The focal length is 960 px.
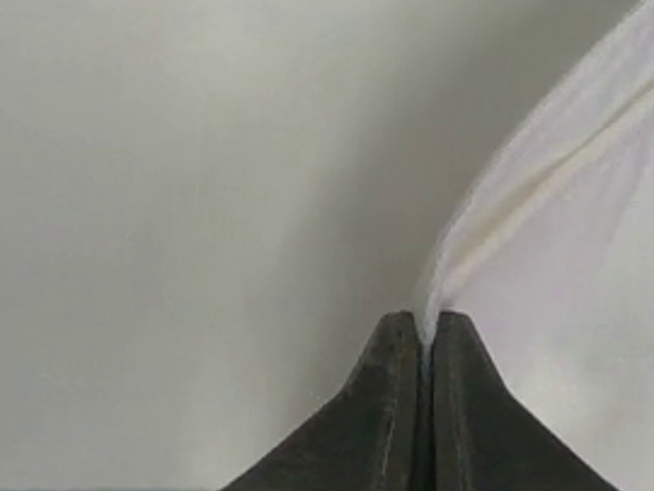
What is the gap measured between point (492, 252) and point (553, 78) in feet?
0.156

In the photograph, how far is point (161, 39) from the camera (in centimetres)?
20.6

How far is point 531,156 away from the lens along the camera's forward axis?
0.665 ft

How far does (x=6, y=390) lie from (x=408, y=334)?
0.109 metres

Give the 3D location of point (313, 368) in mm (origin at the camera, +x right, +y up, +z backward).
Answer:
(-3, -27, -215)

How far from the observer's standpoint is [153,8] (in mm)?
206

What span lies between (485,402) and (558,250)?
0.122m

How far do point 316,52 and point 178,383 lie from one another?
0.078 metres

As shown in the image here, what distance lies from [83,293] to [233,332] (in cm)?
3.2

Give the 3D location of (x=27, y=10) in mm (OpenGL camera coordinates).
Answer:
(-62, 49, -205)

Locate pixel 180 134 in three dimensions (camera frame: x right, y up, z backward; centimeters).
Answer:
(-3.1, 2.4, -20.7)

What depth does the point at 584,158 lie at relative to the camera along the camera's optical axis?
21.1 centimetres

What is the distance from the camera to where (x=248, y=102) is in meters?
0.209

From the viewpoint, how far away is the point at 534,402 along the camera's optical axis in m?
0.221

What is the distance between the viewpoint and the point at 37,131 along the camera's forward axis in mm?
204

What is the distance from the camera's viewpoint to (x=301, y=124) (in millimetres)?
211

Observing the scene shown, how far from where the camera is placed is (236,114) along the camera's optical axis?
208mm

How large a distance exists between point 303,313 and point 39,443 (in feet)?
0.201
